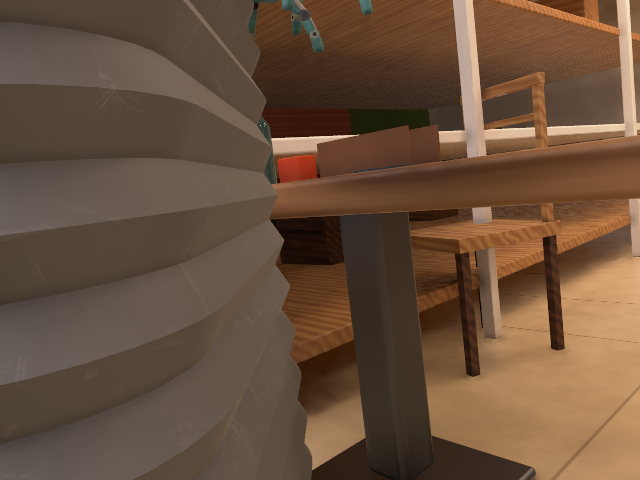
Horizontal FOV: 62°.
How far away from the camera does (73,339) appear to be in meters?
0.162

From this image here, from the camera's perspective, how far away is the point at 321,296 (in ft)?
7.104

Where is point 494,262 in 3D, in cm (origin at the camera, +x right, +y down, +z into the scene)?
(72.6, 9.4, 222.3)

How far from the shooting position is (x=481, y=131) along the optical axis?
2.159 metres

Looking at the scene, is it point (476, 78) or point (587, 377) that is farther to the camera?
point (476, 78)

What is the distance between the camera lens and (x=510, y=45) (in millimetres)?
3273

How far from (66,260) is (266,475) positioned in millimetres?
192

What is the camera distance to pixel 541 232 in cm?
193.8

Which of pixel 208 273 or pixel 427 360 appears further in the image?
pixel 427 360

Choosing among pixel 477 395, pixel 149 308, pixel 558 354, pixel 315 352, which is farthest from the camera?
pixel 558 354

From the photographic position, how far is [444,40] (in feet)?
9.634

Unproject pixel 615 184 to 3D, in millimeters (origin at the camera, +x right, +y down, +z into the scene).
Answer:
(237, -44, 428)

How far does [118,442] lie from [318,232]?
277.9cm

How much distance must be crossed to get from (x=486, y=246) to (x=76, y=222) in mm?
1806

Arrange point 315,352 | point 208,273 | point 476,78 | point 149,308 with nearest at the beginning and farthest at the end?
point 149,308 < point 208,273 < point 315,352 < point 476,78

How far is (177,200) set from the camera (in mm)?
195

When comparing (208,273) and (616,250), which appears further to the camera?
(616,250)

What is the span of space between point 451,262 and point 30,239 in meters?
2.528

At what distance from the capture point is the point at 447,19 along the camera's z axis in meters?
2.528

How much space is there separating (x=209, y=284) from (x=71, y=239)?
0.071m

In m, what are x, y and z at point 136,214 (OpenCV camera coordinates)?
(-0.060, -0.008, 0.175)

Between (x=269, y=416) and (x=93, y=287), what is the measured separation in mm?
159

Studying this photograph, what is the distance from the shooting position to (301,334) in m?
1.648
